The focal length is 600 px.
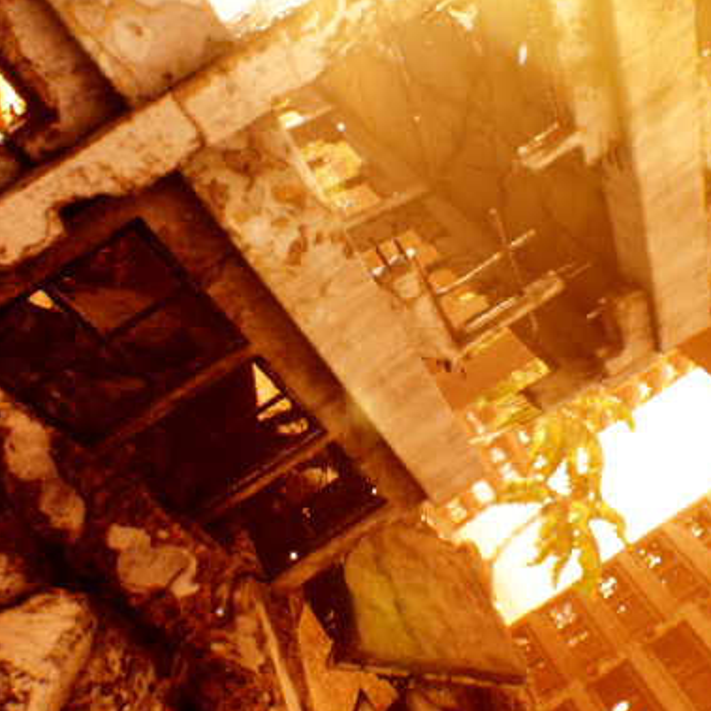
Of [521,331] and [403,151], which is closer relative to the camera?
[521,331]

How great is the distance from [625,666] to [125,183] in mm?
31549

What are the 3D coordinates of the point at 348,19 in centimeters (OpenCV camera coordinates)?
(-4, -191, 320)

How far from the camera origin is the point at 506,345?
88.3 ft

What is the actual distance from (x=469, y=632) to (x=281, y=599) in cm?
387

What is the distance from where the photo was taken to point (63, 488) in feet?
13.5

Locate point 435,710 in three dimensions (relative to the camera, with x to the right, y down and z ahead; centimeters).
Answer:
(119, 524, 981)

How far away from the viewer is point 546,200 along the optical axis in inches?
285

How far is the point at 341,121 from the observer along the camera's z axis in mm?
13750

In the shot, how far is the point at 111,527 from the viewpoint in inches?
162

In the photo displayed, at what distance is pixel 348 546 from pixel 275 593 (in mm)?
946

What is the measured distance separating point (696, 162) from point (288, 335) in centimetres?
383

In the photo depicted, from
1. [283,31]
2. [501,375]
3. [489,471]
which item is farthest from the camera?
[489,471]

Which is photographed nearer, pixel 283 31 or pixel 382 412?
pixel 283 31

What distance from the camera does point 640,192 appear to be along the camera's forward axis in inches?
200

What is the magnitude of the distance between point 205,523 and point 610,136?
4877 millimetres

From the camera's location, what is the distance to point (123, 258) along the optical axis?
8.73 meters

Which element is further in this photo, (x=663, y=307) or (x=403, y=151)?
(x=403, y=151)

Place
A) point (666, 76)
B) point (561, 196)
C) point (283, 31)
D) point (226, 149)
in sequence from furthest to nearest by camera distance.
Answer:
1. point (561, 196)
2. point (666, 76)
3. point (226, 149)
4. point (283, 31)

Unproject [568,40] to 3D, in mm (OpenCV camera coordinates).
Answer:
(1517, -2243, 4047)

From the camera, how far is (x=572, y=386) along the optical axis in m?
7.45

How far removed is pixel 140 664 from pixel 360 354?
2613mm

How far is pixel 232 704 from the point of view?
4.55 meters
